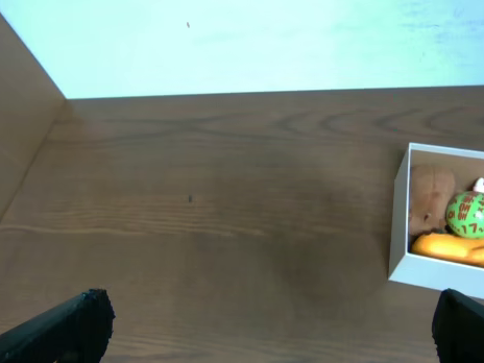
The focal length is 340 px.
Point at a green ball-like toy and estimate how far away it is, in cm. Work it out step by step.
Position in the image: (474, 215)
Edge pixels: (473, 192), (473, 238)
Span in the image = 238 - 192 = 46 px
True span ~ 6.1 cm
Distance from the camera = focal length * true span / span in the image = 340 * 6.1 / 46 = 45.1 cm
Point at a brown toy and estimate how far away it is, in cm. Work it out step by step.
Position in the image: (432, 177)
Edge pixels: (430, 230), (433, 165)
Span in the image = sqrt((433 - 430)**2 + (230 - 165)**2) = 65 px
True span ~ 9.8 cm
Distance from the camera = focal length * true span / span in the image = 340 * 9.8 / 65 = 51.3 cm
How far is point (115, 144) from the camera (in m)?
0.716
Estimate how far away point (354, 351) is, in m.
0.458
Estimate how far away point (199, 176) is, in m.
0.646
